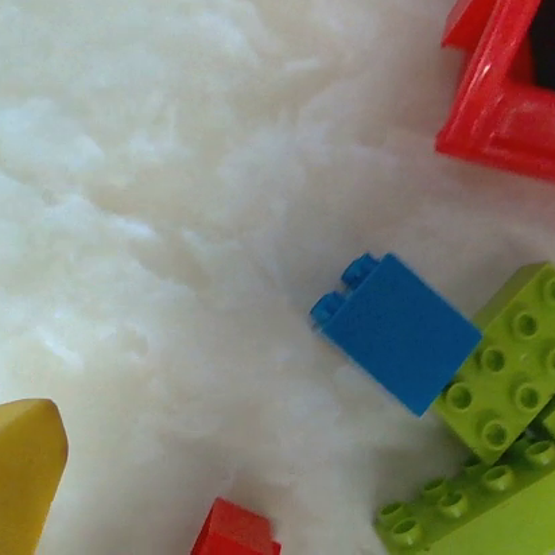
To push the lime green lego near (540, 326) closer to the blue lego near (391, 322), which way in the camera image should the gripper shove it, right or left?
left
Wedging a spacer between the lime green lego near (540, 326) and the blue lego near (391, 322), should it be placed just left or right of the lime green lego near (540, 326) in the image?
left
